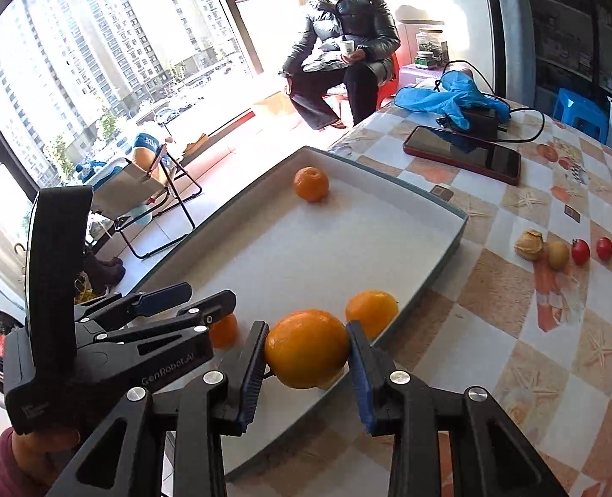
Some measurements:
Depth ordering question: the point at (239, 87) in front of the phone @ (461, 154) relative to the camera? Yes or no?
No
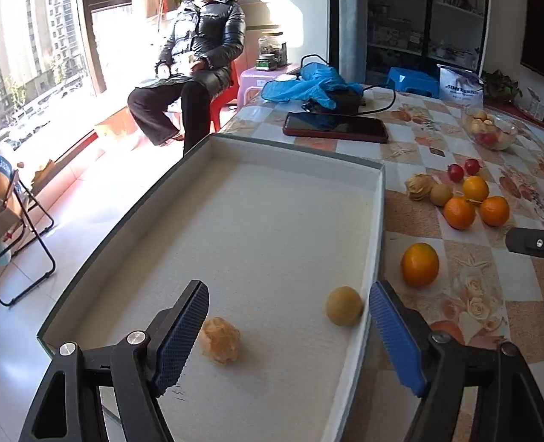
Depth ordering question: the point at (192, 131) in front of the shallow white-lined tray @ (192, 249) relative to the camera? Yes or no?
No
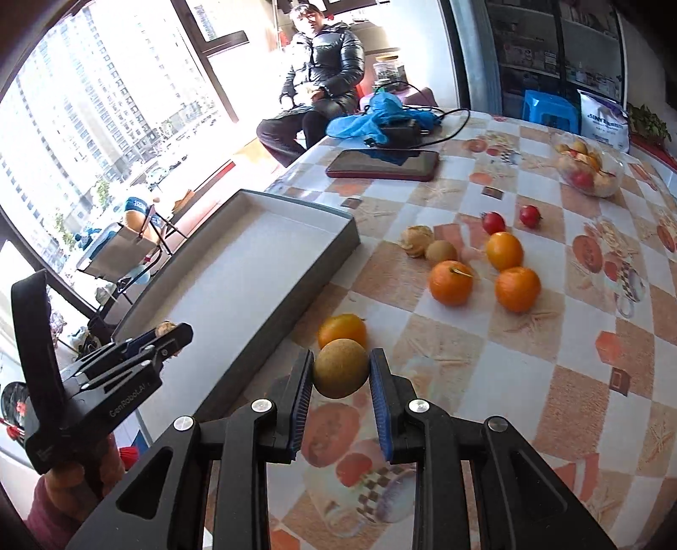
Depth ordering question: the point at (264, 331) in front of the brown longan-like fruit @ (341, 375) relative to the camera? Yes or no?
No
